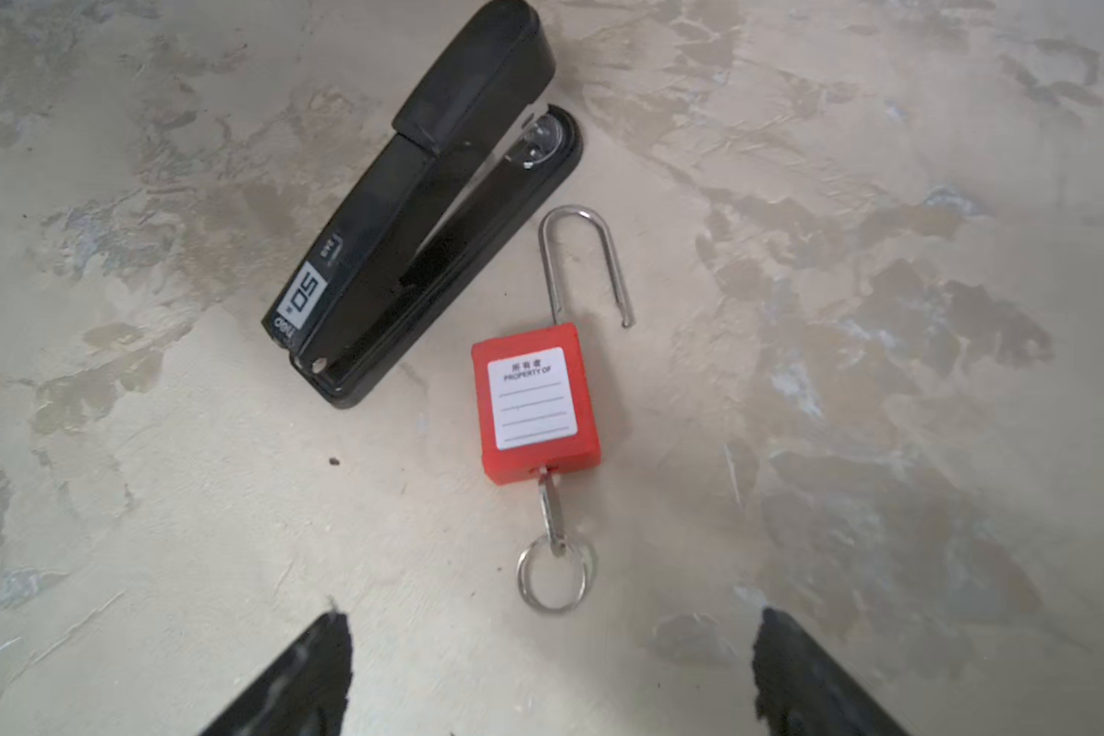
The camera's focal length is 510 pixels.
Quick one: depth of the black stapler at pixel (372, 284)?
Approx. 18.2 cm

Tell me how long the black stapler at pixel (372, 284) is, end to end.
Approx. 14.2 cm

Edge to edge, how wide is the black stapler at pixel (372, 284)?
Approx. 5.7 cm

